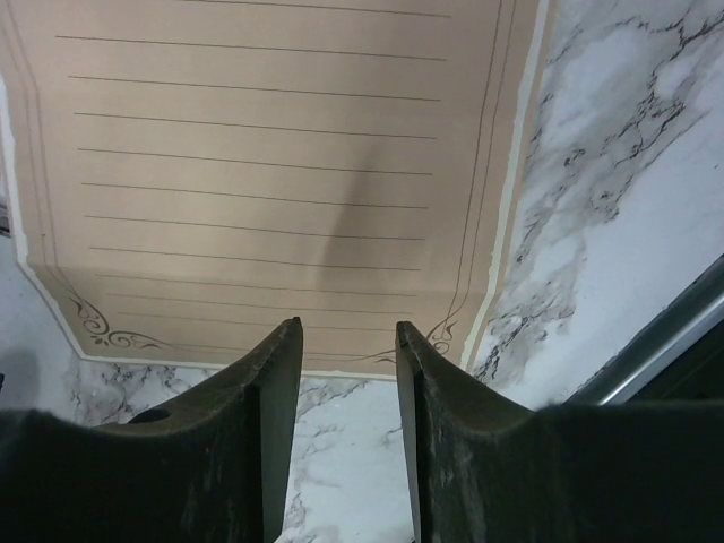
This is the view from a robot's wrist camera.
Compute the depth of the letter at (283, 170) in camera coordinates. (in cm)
16.8 cm

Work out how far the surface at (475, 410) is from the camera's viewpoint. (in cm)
7.7 cm

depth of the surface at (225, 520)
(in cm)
7.1 cm

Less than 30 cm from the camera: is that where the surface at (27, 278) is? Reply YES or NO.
YES

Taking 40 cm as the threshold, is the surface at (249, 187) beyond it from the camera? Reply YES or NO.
NO

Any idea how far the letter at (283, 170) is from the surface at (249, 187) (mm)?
15 mm

